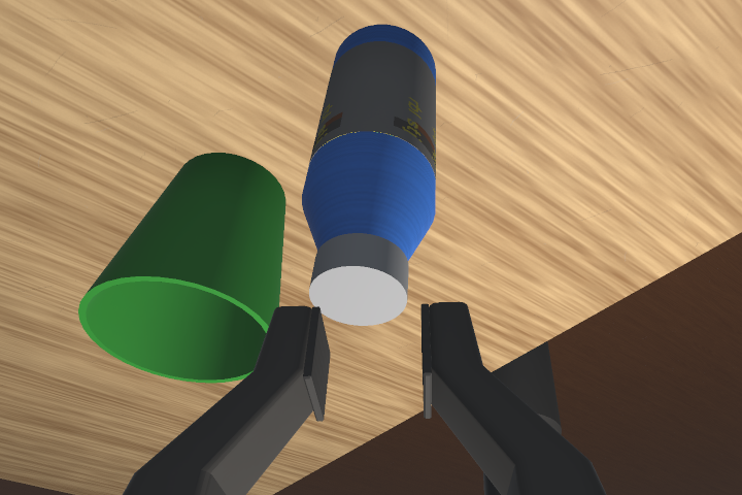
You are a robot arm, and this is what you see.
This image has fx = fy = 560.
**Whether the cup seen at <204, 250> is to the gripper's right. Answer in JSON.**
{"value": false}

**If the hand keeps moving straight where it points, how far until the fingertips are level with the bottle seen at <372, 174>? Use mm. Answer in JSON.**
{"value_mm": 64}

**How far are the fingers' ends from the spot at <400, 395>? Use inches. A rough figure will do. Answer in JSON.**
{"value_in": 15}

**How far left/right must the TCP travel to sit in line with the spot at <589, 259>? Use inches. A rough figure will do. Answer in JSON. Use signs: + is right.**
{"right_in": 5}

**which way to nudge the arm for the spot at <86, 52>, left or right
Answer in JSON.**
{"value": "left"}

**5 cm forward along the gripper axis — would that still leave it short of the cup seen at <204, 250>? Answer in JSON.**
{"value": true}

